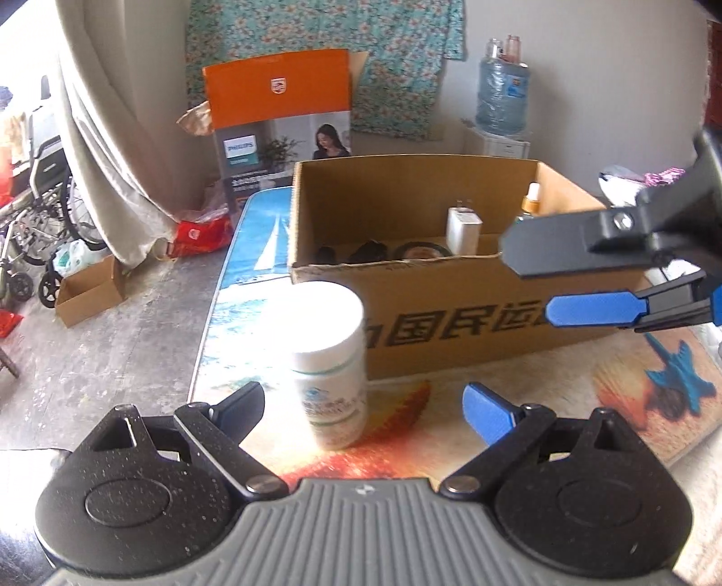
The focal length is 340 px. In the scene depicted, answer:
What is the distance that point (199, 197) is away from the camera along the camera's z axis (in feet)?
4.686

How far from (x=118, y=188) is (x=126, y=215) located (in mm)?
135

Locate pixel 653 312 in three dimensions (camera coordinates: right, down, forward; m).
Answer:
(0.152, 0.002, 0.128)

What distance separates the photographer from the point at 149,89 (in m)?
0.938

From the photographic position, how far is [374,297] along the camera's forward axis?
204 mm

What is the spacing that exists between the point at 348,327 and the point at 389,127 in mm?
1734

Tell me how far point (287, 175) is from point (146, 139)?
61.6 cm

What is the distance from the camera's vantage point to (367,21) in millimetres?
1196

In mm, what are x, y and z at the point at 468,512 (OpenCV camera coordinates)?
(19, 37, 51)

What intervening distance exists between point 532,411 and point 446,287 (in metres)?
0.126

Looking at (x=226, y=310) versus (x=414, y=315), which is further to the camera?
(x=226, y=310)

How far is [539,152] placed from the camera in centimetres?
168.7

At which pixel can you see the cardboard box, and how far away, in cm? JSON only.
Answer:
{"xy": [451, 325], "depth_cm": 23.3}

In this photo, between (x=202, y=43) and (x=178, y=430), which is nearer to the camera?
(x=178, y=430)

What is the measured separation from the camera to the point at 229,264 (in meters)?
0.402

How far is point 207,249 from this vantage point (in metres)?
1.267

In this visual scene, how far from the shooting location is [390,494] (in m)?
0.058

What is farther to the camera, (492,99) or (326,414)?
(492,99)
